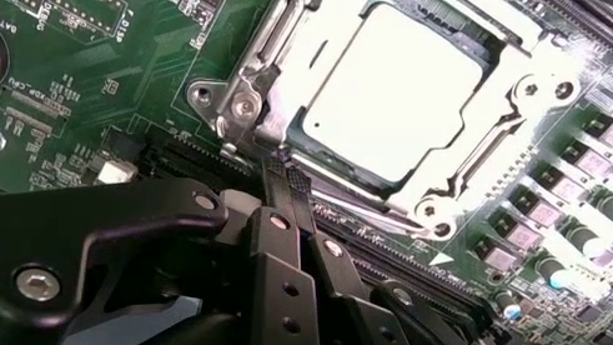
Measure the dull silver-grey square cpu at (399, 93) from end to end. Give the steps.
Physical size ≈ 4.2 cm
Edge pixels: (354, 163), (438, 35)
Size in the image = √((438 - 354)² + (163 - 35)²) = 153 px
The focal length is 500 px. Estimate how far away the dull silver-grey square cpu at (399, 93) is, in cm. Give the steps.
Depth = focal length × physical size / size in the image = 500 × 4.2 / 153 = 13.7 cm
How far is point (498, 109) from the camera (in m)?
0.146
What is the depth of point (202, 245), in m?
0.110
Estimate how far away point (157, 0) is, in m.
0.138
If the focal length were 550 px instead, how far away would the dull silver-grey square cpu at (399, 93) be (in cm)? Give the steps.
Depth = focal length × physical size / size in the image = 550 × 4.2 / 153 = 15.1 cm
